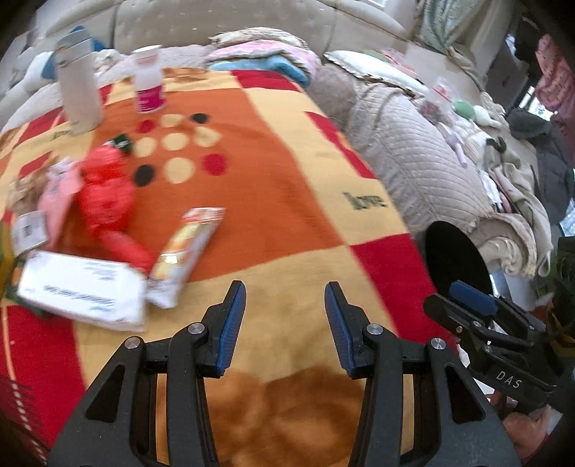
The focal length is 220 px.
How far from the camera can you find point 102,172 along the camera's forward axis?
0.128 m

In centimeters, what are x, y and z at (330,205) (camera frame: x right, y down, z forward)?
(4.6, -3.0, 22.0)

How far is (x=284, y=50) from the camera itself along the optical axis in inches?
26.42

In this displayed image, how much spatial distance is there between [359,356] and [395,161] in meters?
0.952

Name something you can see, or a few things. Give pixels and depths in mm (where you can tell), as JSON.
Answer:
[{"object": "blanket-covered table", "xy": [287, 200], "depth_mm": 209}, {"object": "pink wrapper", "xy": [58, 194]}, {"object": "orange snack wrapper", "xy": [185, 251], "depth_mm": 147}, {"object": "pink-labelled jar", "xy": [149, 86], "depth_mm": 217}, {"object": "red crumpled bag", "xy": [107, 198], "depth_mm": 126}, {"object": "black trash bin", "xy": [456, 259], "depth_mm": 324}]

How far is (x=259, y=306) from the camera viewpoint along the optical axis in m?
0.153

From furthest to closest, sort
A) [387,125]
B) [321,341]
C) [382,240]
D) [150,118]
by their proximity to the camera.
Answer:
[387,125]
[150,118]
[382,240]
[321,341]

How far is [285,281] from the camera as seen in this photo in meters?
0.166

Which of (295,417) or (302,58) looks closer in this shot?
(295,417)

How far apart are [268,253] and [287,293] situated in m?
0.036

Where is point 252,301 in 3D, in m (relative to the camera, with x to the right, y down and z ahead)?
(-0.023, 0.048, 0.153)

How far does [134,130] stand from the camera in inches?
8.80

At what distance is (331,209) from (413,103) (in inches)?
51.08

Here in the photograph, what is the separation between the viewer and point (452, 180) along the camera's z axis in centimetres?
61.0

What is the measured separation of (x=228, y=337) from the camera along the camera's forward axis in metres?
0.079

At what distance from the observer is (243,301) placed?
0.113 metres

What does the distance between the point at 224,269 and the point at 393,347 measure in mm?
129

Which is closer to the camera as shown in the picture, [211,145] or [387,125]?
[211,145]
